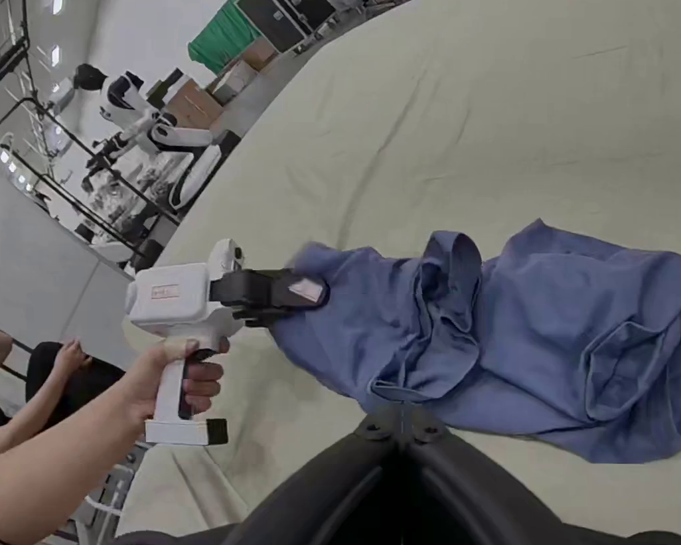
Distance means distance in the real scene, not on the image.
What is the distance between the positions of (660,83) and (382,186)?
0.400 metres

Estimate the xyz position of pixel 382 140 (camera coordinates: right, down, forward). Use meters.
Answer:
(0.068, -0.224, 0.614)

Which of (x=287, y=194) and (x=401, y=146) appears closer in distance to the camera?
(x=401, y=146)

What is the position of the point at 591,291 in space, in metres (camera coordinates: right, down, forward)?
(0.162, 0.014, 0.208)

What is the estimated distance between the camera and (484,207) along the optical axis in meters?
0.381

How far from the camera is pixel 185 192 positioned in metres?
2.591

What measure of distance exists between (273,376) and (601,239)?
404mm

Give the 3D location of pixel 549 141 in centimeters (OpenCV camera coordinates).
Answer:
(23.3, -14.8, 36.4)

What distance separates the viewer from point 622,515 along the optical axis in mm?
159

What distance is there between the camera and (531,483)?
21.4 centimetres

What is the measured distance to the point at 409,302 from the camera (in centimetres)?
31.4

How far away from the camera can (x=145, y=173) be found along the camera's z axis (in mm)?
3478

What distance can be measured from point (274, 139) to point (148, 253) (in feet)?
5.765

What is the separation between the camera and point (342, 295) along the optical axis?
386 mm

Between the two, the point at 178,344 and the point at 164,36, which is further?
the point at 164,36

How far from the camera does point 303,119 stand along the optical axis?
99.6 cm

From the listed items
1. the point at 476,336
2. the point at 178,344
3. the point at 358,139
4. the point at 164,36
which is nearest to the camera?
the point at 476,336

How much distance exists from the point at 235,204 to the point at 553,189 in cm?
80.1

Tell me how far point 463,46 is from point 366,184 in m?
0.380

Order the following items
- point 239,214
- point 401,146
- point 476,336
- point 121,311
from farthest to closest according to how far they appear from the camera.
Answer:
point 121,311, point 239,214, point 401,146, point 476,336

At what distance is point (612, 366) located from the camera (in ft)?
0.601

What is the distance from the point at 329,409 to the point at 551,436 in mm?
228

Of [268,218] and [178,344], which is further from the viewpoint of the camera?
[268,218]
